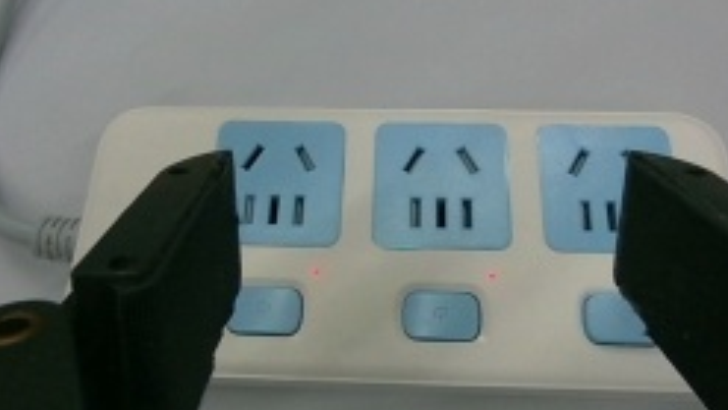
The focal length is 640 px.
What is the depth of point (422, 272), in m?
0.16
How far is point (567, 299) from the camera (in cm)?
15.3
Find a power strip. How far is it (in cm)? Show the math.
Pixel: (425, 216)
Opposite edges: (400, 380), (403, 112)
Size in the image = √((403 - 400)² + (380 - 112)²) = 268 px
Real size ≈ 6.8 cm
Depth = focal length × real size / size in the image = 640 × 6.8 / 268 = 16.2 cm
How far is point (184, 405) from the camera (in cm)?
7.6
